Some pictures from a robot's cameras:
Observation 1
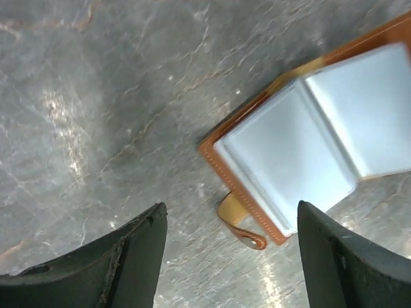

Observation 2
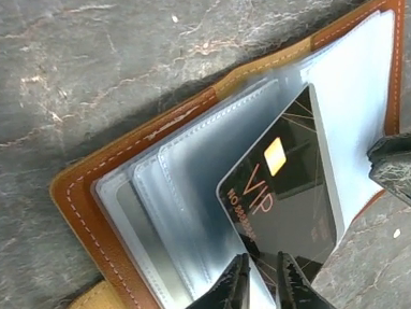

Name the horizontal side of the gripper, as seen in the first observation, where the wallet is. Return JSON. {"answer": "right"}
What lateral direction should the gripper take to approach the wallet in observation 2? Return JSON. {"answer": "left"}
